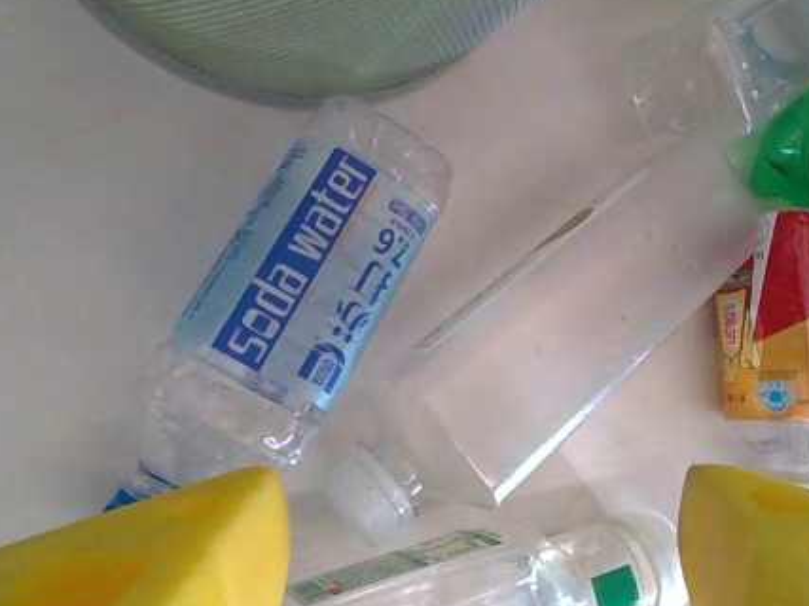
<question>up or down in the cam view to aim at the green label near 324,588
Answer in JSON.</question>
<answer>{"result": "down"}</answer>
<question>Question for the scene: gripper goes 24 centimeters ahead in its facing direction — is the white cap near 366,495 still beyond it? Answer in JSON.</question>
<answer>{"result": false}</answer>
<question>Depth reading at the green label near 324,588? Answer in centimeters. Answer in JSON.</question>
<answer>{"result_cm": 23.3}</answer>
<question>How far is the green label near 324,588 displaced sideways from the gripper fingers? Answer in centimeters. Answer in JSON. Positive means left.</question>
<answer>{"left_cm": 4.8}</answer>
